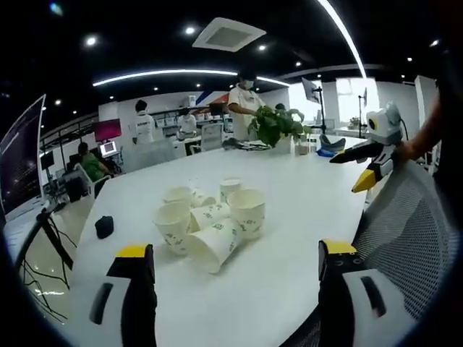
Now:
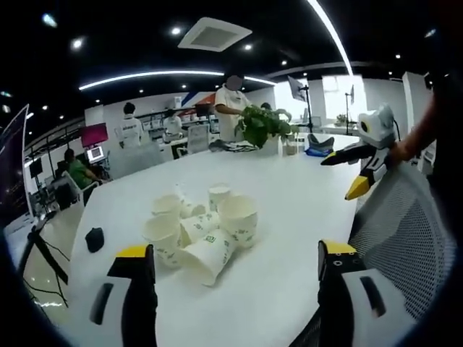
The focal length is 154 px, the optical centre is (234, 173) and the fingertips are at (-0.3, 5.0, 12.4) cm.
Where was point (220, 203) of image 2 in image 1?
[230, 194]
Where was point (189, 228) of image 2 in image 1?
[198, 217]
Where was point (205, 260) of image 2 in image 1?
[212, 246]
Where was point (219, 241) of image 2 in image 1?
[227, 228]
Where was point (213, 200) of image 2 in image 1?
[224, 192]
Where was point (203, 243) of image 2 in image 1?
[211, 230]
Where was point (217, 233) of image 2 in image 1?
[226, 221]
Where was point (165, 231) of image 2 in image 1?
[175, 217]
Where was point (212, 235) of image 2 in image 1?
[220, 223]
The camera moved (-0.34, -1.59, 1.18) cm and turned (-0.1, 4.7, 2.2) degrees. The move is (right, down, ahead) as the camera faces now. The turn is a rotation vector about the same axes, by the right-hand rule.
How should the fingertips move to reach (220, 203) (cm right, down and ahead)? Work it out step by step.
In image 1: (230, 194)
Lens distortion: small
Corrected for the turn = (230, 194) rotated by (0.1, -4.7, -2.2) degrees = (218, 194)
Shift in y = 194 - 203 = -9 px, too small to triangulate
Depth by eye ~ 28.0 cm
Right of the camera ~ -2.6 cm
Down from the camera ~ 5.6 cm
From the fingertips = (right, down, depth) - fingertips = (-2.6, 5.6, 28.0) - (-0.3, 5.0, 12.4) = (-2.3, 0.6, 15.6) cm
Would the fingertips close on that exact spot? no
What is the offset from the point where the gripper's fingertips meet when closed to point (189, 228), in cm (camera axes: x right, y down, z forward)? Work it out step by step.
In image 1: (198, 217)
Lens distortion: too large to triangulate
Depth by eye ~ 24.8 cm
Right of the camera ~ -8.0 cm
Down from the camera ~ 9.7 cm
From the fingertips = (right, down, depth) - fingertips = (-8.0, 9.7, 24.8) - (-0.3, 5.0, 12.4) = (-7.7, 4.7, 12.4) cm
Would the fingertips close on that exact spot? no
